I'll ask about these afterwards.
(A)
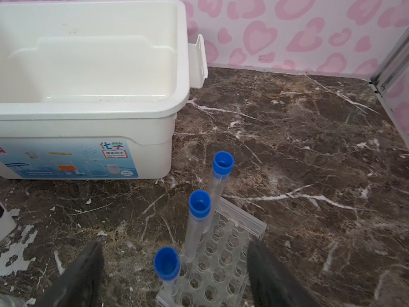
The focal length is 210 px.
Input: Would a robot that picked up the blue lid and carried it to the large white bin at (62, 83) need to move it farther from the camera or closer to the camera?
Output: farther
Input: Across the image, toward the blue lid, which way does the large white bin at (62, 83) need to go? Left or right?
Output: right
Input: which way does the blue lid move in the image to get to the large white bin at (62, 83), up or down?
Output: up
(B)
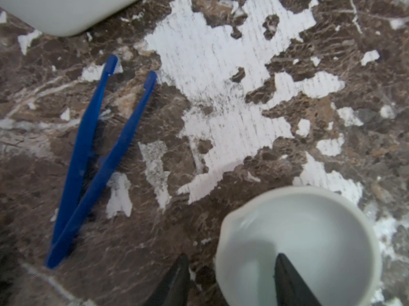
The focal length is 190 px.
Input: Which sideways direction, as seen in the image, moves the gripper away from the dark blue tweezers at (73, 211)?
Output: right
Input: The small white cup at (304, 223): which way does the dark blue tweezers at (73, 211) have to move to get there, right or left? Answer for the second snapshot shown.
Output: right
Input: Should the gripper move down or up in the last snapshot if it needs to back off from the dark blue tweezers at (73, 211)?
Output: down
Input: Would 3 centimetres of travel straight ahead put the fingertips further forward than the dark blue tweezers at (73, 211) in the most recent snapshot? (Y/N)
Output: Y
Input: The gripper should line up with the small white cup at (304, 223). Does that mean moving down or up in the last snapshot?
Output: up
